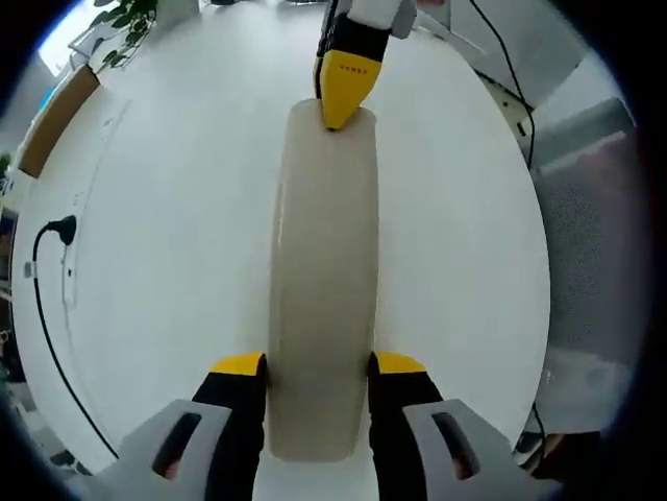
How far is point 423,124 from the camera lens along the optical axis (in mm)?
178

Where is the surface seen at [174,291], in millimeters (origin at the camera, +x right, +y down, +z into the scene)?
(-112, 29, 134)

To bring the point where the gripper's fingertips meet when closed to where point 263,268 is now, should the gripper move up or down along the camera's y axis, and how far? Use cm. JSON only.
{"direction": "up", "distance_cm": 4.0}

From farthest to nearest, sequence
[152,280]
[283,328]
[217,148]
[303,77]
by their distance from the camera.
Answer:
[303,77]
[217,148]
[152,280]
[283,328]

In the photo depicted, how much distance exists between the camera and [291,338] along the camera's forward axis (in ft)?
0.317

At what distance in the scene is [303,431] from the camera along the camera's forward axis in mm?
91

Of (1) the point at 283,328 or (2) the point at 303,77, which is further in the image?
(2) the point at 303,77

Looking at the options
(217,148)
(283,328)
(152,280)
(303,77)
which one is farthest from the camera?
(303,77)

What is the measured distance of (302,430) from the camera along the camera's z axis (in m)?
0.091

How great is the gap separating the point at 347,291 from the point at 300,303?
0.073ft

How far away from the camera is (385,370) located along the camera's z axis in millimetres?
89

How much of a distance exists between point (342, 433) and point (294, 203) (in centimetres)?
12.8

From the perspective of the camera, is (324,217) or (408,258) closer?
(324,217)

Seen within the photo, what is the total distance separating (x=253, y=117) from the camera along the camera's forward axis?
16.4 centimetres

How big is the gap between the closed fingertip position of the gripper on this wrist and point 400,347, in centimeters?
5.9

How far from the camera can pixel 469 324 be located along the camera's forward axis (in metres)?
0.146

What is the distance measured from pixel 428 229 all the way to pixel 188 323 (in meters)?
0.193

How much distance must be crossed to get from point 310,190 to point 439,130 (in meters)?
0.172

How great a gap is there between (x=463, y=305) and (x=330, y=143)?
152mm

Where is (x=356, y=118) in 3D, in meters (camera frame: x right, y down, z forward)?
(0.018, -0.078, 0.111)

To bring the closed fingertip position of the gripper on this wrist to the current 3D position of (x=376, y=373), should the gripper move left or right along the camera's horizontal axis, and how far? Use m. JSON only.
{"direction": "right", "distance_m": 0.025}

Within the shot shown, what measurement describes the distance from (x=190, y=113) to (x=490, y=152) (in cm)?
33.3

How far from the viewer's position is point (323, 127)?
109 millimetres

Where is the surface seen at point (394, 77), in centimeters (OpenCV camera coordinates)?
(8.1, -20.7, 19.1)

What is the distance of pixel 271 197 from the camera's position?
0.496 feet

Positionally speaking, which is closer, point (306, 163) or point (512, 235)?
point (306, 163)

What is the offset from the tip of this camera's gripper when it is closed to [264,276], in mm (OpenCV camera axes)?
(-38, -35, 17)
